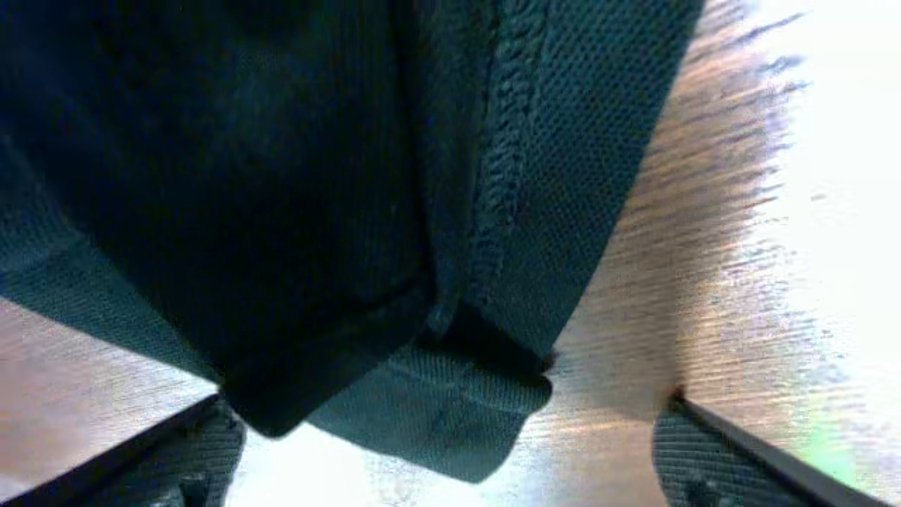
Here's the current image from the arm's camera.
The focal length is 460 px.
Q: lateral offset of the fabric @ x=317, y=178 from the end effector's fingertips. [mm] Just the number. Positive means right.
-18

up/down in my cam frame to face the fabric @ x=317, y=178
up

